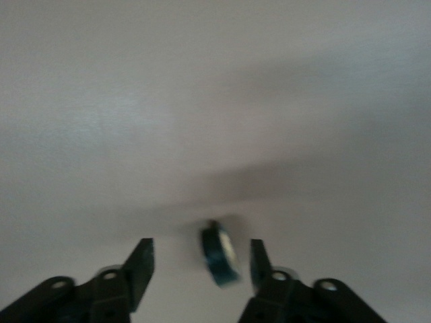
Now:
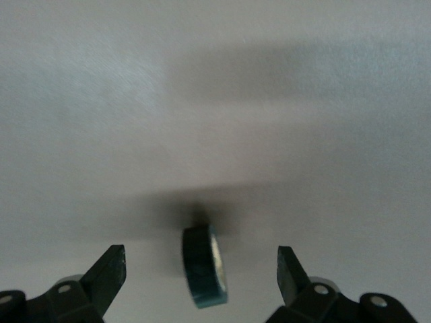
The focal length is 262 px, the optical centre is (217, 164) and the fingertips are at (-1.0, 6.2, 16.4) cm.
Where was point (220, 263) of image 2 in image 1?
[235, 255]
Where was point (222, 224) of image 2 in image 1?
[232, 223]
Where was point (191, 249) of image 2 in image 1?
[208, 243]
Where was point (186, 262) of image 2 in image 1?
[207, 253]
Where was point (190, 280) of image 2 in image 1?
[210, 267]
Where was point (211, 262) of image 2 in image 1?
[224, 250]
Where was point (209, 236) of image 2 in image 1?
[221, 233]
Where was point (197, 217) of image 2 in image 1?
[212, 217]
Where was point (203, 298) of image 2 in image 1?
[222, 280]
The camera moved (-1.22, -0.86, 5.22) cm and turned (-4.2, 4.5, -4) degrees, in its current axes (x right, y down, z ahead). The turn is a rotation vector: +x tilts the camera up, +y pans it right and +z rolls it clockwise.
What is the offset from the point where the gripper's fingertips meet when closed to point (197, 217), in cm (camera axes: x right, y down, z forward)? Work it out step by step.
Match in image 1: (212, 217)
Lens distortion: small
With the camera's turn undone = (212, 217) rotated by (4.2, -4.5, 4) degrees = (189, 196)
Shift in y = 196 - 217 = -21 px
Pixels from centre = 196 - 164 = 32 px
Depth = (focal length × move down - pixels from centre × move ahead) / shift = (262 × (-0.86) - 32 × 5.22) / (-21) = (-225.32 - 167.04) / (-21) = -392.36 / (-21) = 18.7 cm
Right of the camera = (x - centre x) × depth / focal length = (197 - 217) × 18.7 / 262 = -1.4 cm
Down from the camera = (y - centre y) × depth / focal length = (217 - 164) × 18.7 / 262 = 3.8 cm
Offset = (right, down, depth) - fingertips = (-1.4, 3.8, 18.7) - (-1.0, 6.2, 16.4) = (-0.4, -2.4, 2.3) cm
Would closing now pinch that exact spot? no
